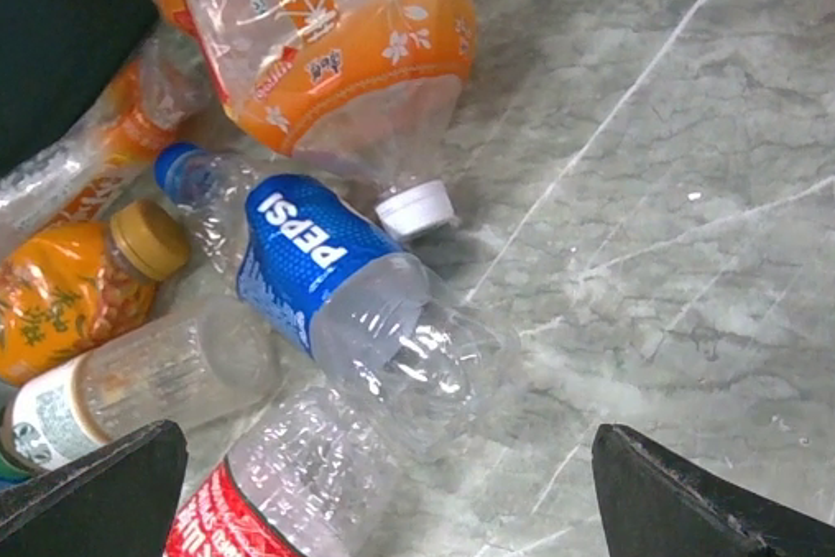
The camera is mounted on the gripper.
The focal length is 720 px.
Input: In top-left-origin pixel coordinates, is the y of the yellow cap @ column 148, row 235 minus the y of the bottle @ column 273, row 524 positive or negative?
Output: negative
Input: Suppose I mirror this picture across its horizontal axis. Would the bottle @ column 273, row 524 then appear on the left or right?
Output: left
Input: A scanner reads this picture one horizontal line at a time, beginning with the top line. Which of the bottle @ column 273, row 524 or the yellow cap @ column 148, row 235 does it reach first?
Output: the yellow cap
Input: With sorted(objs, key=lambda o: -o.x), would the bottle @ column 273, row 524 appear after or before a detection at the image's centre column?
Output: after
